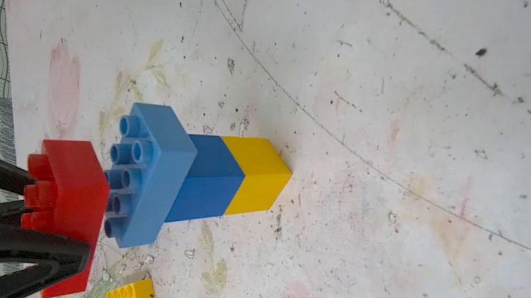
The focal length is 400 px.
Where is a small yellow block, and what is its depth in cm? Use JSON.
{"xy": [264, 168], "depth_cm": 23.2}
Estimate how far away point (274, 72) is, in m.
0.253
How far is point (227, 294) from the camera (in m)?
0.300
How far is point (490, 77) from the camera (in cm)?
16.8
